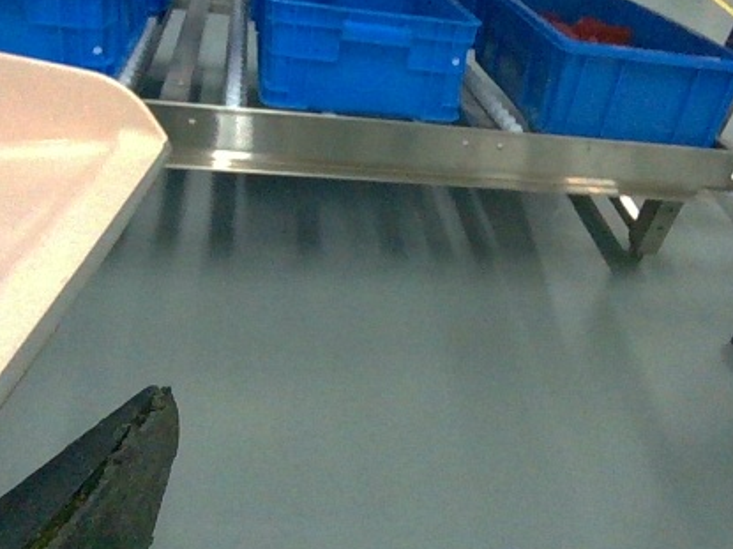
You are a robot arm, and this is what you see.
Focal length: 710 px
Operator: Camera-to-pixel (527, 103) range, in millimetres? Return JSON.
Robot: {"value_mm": 1302}
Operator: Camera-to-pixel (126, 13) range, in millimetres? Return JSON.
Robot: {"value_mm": 1217}
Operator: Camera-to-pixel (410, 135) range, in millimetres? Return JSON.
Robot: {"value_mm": 1073}
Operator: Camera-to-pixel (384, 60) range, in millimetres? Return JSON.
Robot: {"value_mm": 1118}
